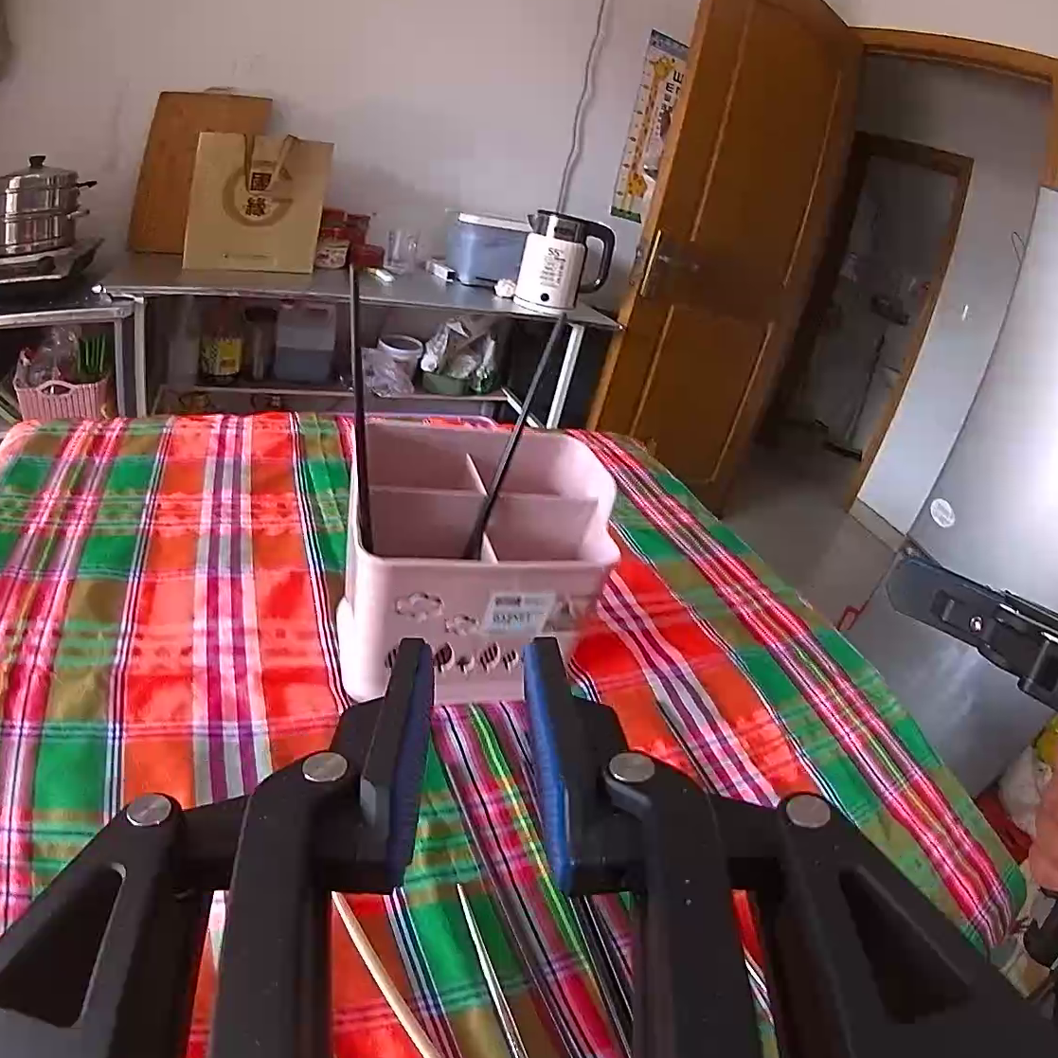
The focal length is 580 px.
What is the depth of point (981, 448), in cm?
75.9
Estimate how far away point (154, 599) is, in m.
0.351
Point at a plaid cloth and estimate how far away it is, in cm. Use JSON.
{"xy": [112, 601], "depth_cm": 33.5}
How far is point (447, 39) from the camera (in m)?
1.212
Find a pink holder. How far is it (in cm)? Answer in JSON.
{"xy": [481, 570], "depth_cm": 29.4}
